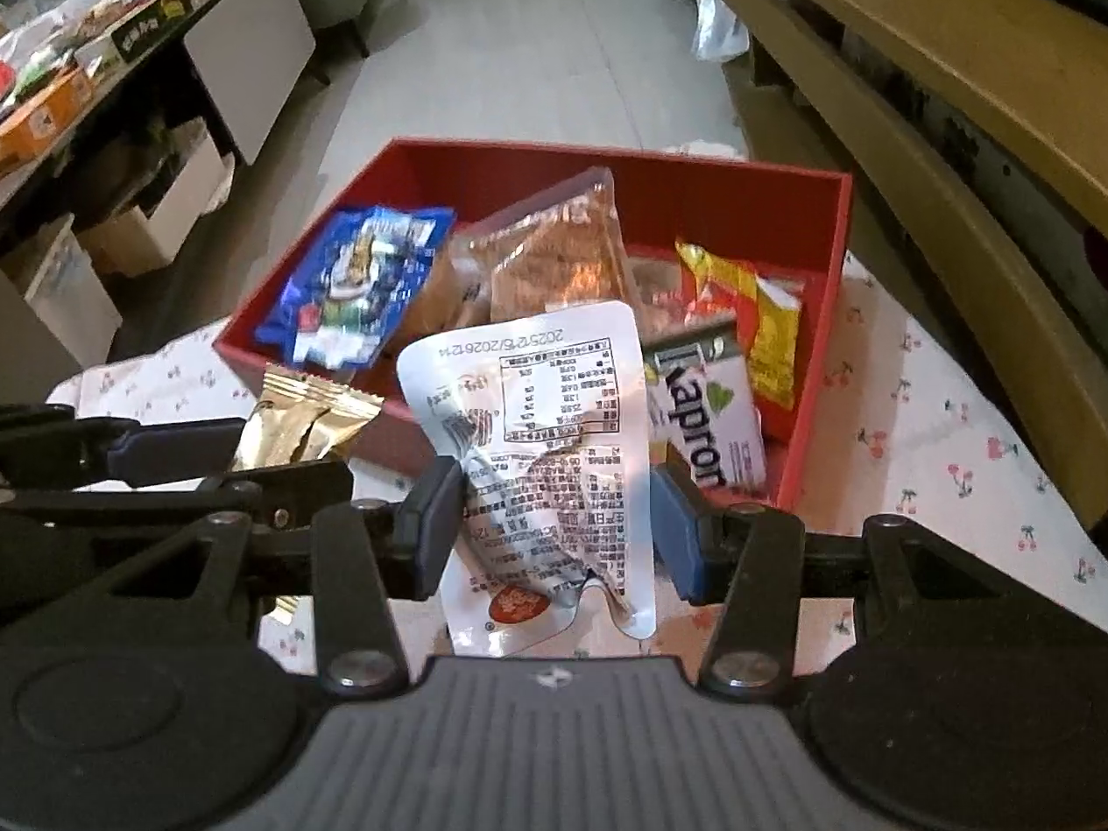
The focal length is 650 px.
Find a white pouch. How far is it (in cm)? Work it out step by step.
Position in the image: (539, 404)
Opposite edges: (512, 321), (569, 625)
Span in pixels = sqrt((569 - 512)**2 + (625 - 321)**2) = 309 px
Physical span ~ 7.5 cm
Distance = focal length * physical span / span in pixels = 650 * 7.5 / 309 = 15.8 cm
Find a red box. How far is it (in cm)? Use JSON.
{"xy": [782, 219], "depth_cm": 32.7}
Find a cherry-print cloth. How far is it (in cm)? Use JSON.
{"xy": [908, 440], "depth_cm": 26.8}
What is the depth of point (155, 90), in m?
0.878
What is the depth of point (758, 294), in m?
0.305
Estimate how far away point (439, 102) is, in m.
1.262
